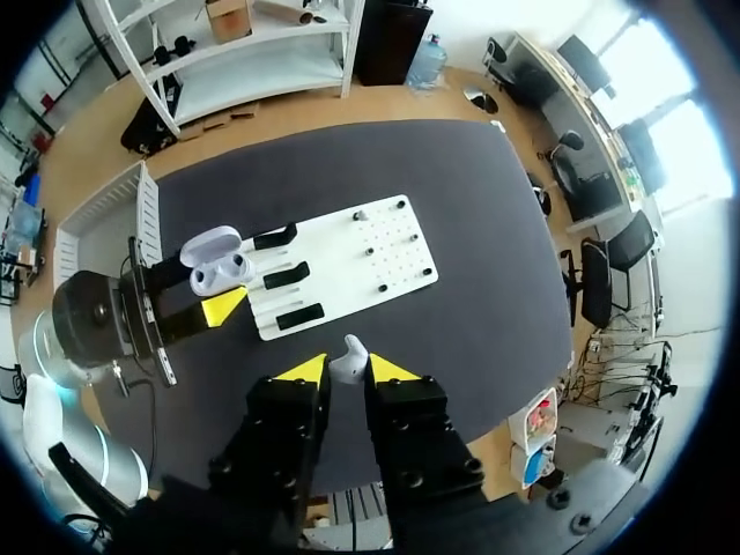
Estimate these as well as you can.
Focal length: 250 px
does pixel column 377, row 319 sit further than 0.25 metres away from the lens Yes
I'm trying to tell which is farther from the camera, pixel column 533, row 316 or pixel column 354, row 392. Pixel column 533, row 316
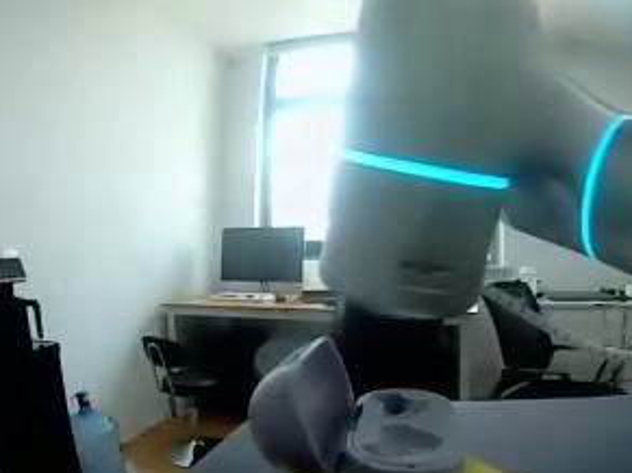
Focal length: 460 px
does pixel column 283, row 72 sit further than 7 metres away from the lens No
I'm trying to tell which is farther from the camera, pixel column 168, row 354 or pixel column 166, row 218. Pixel column 166, row 218
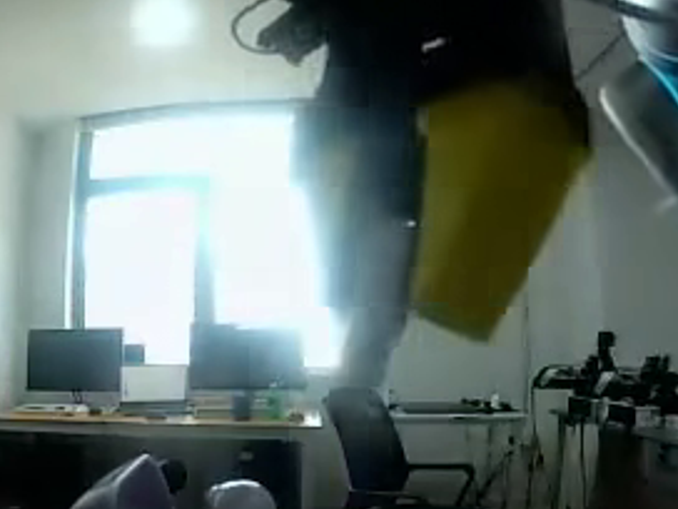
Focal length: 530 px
does pixel column 552, row 313 sit further than 7 metres away from the lens No
I'm trying to tell which is farther from the camera, pixel column 671, row 313 or pixel column 110, row 133. Pixel column 110, row 133
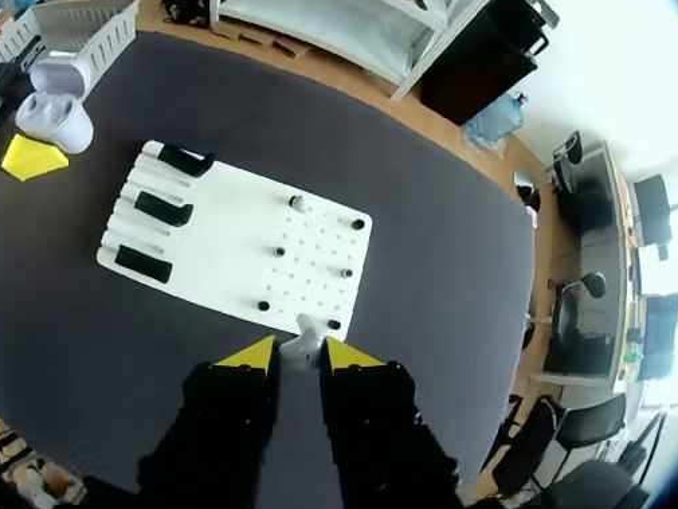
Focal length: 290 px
does pixel column 364, row 337 sit further than 0.6 metres away from the lens No
I'm trying to tell which is farther from the camera, pixel column 506, row 109 or pixel column 255, row 65. Pixel column 506, row 109
